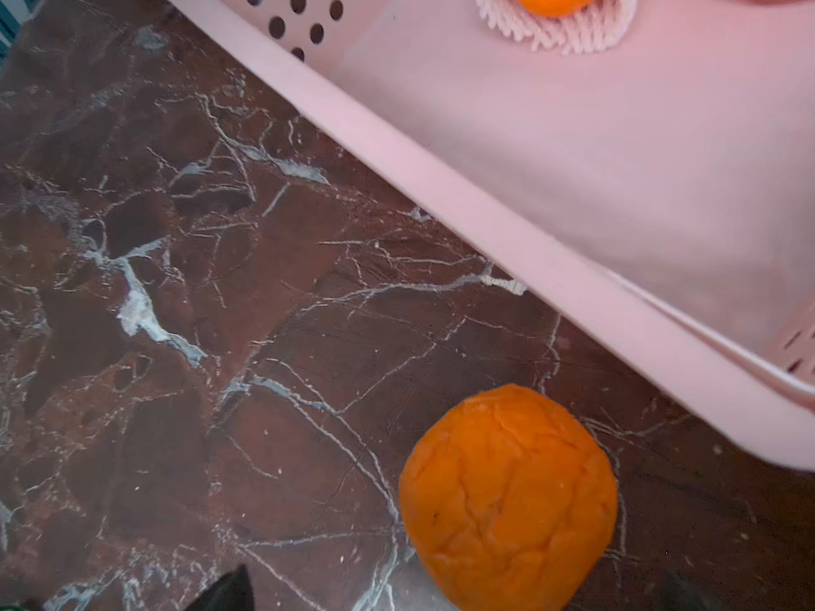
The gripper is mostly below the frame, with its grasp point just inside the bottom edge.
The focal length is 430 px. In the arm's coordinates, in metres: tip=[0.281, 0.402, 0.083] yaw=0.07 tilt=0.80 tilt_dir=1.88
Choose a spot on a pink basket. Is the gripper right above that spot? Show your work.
Pink basket: pixel (777, 192)
Spot straight below the gripper: (465, 584)
Offset right in the image ≈ 0.111 m
Offset up in the image ≈ 0.121 m
Image right, in the arm's axes = (cos(yaw), sin(yaw)) = (cos(0.07), sin(0.07)) = (0.998, 0.070)
Image up, in the arm's axes = (-sin(yaw), cos(yaw)) = (-0.070, 0.998)
Move = offset right · image right + offset up · image up = 0.111 · (0.998, 0.070) + 0.121 · (-0.070, 0.998) = (0.102, 0.129) m
Goal = tip + move = (0.281, 0.402) + (0.102, 0.129) = (0.383, 0.531) m
Length of the move = √(0.102² + 0.129²) = 0.164 m
Lined up (within 0.02 m)? 0.164 ≥ 0.02, so no
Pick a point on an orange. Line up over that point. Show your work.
Orange: pixel (506, 484)
Spot straight below the gripper: (465, 584)
Offset right in the image ≈ 0.012 m
Offset up in the image ≈ 0.021 m
Image right, in the arm's axes = (cos(yaw), sin(yaw)) = (cos(0.07), sin(0.07)) = (0.998, 0.070)
Image up, in the arm's axes = (-sin(yaw), cos(yaw)) = (-0.070, 0.998)
Move = offset right · image right + offset up · image up = 0.012 · (0.998, 0.070) + 0.021 · (-0.070, 0.998) = (0.011, 0.022) m
Goal = tip + move = (0.281, 0.402) + (0.011, 0.022) = (0.292, 0.424) m
Length of the move = √(0.011² + 0.022²) = 0.025 m
Already lined up (within 0.02 m)? 0.025 ≥ 0.02, so no
